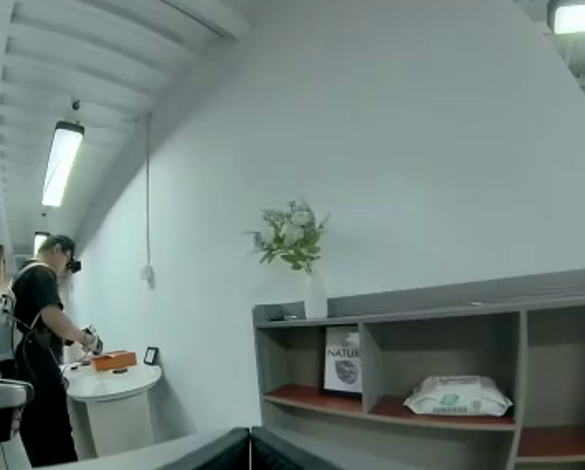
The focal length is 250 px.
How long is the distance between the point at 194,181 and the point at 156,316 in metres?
0.814

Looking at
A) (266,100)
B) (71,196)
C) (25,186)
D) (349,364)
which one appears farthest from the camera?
(71,196)

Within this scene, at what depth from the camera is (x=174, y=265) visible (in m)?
1.231

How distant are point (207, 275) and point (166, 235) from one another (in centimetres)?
47.7

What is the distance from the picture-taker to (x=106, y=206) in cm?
214.8

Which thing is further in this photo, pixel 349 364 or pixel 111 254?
pixel 111 254

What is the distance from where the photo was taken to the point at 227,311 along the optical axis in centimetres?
94.2

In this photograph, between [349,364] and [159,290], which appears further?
[159,290]

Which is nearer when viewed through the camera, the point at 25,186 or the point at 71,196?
the point at 25,186

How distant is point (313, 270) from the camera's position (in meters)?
0.698

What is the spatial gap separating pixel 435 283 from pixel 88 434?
4.671 ft

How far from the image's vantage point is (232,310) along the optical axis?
926 millimetres

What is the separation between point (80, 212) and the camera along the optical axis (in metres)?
2.629

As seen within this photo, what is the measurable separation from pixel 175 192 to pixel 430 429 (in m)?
1.499

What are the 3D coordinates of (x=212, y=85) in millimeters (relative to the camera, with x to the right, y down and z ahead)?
(-408, -851, 1317)

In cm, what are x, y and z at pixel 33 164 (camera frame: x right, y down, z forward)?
(-234.0, -84.5, 166.6)

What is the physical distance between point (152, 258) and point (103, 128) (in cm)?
132.6

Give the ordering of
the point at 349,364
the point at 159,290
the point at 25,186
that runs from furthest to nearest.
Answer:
the point at 25,186 → the point at 159,290 → the point at 349,364

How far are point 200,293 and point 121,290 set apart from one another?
1.105 metres

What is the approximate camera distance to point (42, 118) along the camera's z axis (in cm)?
135.7

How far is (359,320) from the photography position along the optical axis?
516mm

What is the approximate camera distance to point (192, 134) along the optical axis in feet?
4.382

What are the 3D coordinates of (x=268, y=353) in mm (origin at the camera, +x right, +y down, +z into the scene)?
(-65, 349, 685)
